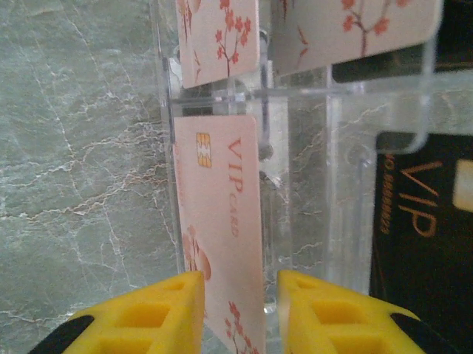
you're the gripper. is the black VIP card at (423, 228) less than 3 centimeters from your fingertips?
no

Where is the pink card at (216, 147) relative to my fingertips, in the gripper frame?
0.7 centimeters left, 4.2 centimeters up and 1.3 centimeters forward

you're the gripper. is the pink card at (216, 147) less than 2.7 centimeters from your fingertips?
no

